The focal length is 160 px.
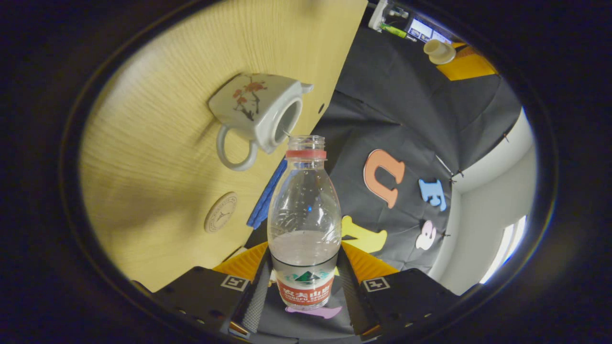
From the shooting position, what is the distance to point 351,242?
25.07 inches

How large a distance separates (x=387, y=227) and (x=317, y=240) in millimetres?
788

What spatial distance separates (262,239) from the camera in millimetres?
577

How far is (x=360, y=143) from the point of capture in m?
0.823

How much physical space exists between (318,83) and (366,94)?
27.07 inches

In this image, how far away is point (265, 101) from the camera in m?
0.083

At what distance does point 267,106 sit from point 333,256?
0.431 feet

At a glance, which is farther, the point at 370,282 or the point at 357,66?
the point at 357,66

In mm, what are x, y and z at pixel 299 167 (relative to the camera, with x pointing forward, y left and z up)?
(111, 6, 7)

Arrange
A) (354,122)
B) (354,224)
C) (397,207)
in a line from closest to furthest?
(354,224) → (397,207) → (354,122)

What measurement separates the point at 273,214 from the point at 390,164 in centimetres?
90.5

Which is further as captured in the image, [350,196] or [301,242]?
[350,196]

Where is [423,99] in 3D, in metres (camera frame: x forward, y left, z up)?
(0.651, -0.747, 0.562)

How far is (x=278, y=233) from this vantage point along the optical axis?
0.105m

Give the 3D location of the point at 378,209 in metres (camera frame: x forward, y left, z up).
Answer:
(0.731, -0.373, -0.205)

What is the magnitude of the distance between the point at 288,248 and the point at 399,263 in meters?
0.961

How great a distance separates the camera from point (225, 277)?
2.41 inches

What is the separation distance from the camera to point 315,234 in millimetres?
100

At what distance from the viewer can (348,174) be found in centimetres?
74.7

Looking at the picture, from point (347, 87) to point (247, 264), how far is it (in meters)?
1.137

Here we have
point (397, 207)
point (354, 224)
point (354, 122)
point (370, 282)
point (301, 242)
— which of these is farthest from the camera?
point (354, 122)

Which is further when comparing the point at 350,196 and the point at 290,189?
the point at 350,196

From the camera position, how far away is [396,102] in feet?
2.651
